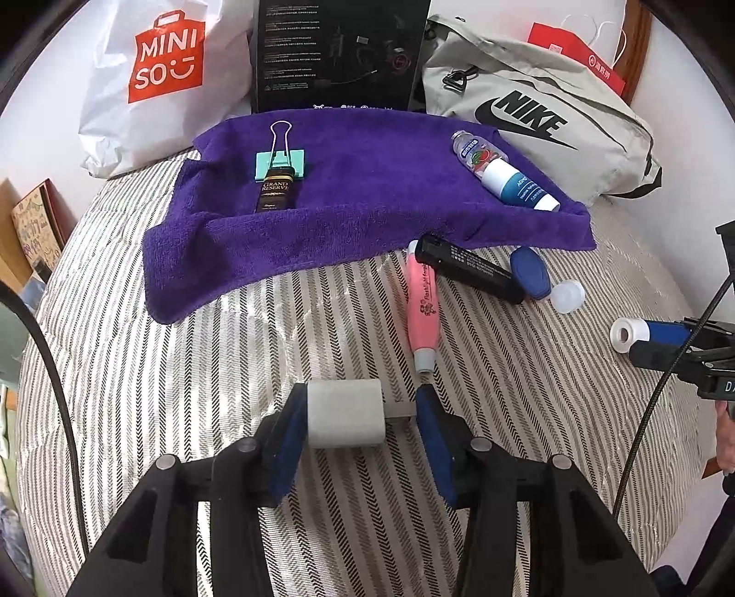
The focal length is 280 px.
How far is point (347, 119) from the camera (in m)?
0.258
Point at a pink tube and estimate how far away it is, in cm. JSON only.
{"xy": [423, 303], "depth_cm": 14.8}
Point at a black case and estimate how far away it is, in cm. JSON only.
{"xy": [473, 269], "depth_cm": 16.0}
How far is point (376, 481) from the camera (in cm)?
10.6
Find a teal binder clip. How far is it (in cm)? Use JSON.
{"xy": [280, 161], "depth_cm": 20.1}
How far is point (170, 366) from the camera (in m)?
0.123
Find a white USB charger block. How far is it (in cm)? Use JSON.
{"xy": [345, 413], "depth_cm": 9.9}
